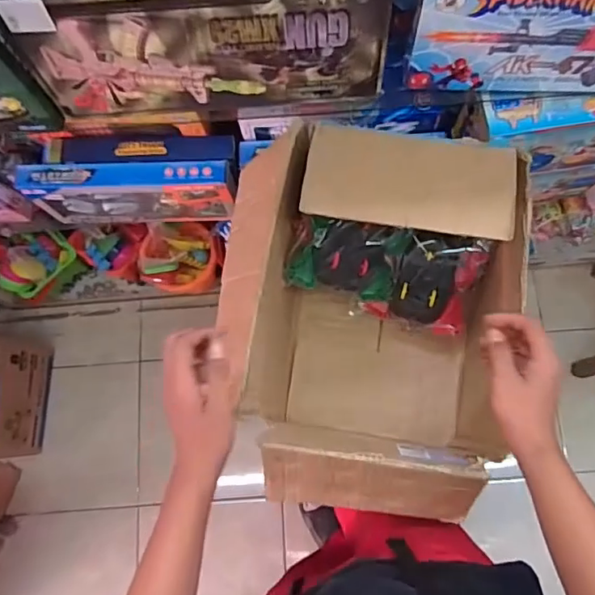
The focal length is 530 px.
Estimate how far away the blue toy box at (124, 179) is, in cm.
96.8
